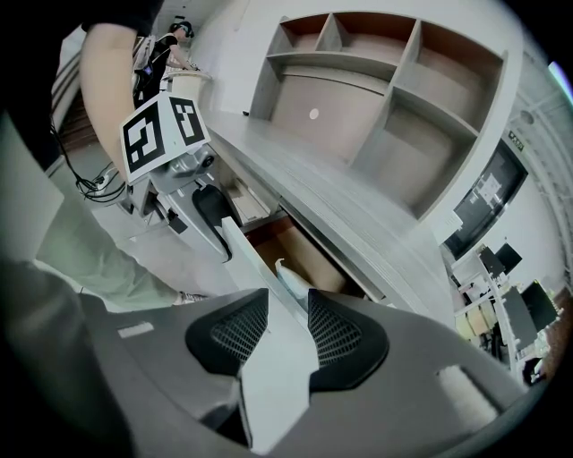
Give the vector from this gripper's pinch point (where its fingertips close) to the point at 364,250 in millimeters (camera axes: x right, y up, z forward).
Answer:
(77, 30, 4)

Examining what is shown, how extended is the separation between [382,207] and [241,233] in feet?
0.79

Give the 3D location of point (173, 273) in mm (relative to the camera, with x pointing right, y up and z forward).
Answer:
(-683, -296, 643)

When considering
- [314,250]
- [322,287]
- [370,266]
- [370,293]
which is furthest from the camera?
[314,250]

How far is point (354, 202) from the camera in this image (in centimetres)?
18.0

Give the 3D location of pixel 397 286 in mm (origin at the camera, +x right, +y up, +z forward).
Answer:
(95, -54, 91)

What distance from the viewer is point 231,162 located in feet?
0.98

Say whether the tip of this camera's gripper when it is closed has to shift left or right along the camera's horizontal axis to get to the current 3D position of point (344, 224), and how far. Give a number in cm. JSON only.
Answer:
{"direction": "right", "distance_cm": 6.4}

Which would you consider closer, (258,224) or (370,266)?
(370,266)

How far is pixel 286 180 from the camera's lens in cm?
15.7

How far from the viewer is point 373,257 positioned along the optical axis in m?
0.11

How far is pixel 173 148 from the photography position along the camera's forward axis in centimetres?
8.7

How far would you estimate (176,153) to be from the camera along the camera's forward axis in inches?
3.60

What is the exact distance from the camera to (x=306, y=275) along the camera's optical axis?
220mm

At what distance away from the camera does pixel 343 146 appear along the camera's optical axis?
0.48 meters

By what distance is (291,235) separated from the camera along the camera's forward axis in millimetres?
272

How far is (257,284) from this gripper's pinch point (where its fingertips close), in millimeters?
43

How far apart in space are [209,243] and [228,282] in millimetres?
725

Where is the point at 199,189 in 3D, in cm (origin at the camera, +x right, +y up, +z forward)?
(-11.2, 4.5, 15.2)

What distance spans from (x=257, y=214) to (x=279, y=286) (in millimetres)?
660

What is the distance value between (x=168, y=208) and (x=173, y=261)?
860 millimetres

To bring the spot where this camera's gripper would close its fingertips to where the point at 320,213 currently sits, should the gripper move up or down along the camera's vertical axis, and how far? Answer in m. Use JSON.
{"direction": "up", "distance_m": 0.064}

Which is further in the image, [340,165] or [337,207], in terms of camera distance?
[340,165]

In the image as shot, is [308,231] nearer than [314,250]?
Yes

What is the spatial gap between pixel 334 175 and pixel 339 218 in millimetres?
141

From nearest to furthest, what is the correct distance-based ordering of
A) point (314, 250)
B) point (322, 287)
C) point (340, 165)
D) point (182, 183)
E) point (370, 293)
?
point (182, 183), point (370, 293), point (322, 287), point (314, 250), point (340, 165)

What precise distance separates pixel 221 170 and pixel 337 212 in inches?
31.46
